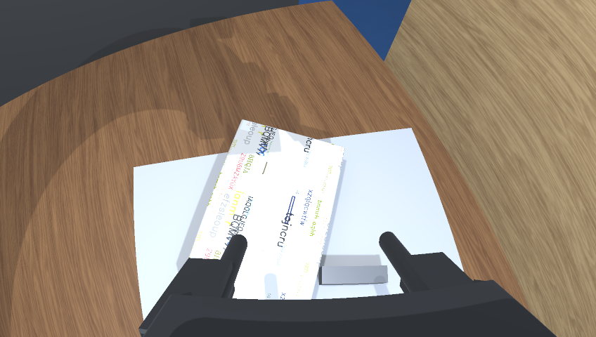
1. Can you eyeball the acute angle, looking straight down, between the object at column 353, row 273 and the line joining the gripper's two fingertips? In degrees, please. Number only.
1
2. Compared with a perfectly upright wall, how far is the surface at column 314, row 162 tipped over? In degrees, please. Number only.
90
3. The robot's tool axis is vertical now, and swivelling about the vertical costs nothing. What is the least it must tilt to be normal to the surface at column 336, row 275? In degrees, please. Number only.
0
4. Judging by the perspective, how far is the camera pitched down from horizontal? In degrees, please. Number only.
64
